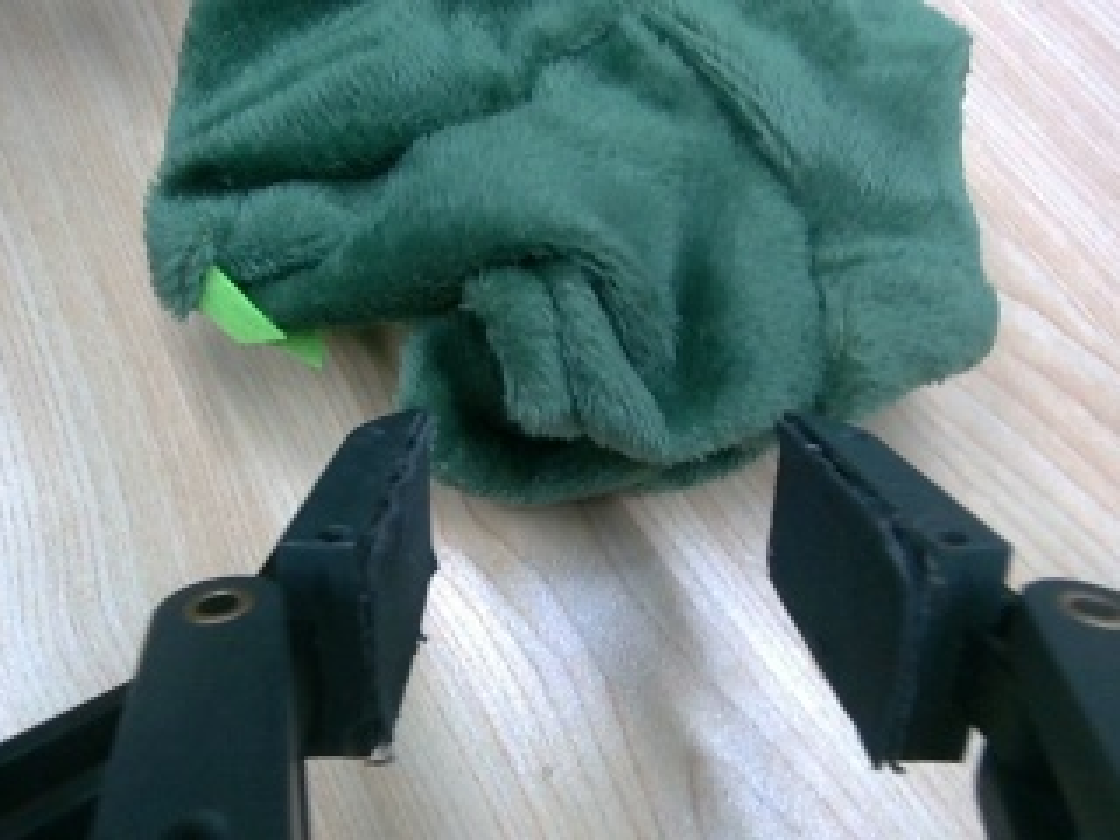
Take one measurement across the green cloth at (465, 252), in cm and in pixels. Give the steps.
Real size ≈ 13.9 cm
Edge pixels: (152, 252), (978, 252)
Size in pixels = 978 - 152 = 826 px
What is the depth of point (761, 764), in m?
0.132
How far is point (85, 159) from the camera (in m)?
0.180
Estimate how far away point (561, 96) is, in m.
0.125
